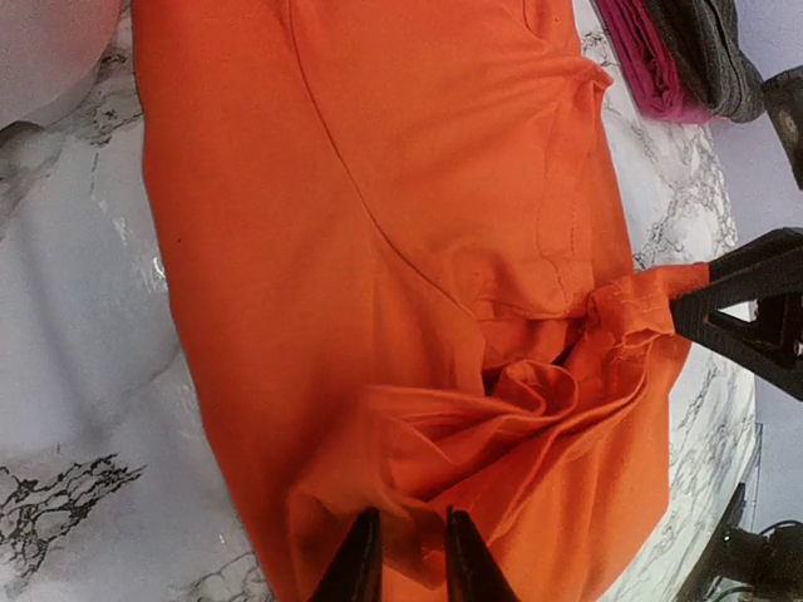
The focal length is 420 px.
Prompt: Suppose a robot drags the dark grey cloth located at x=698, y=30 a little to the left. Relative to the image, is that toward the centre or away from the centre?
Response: toward the centre

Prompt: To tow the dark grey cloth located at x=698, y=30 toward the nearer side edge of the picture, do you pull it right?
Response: yes

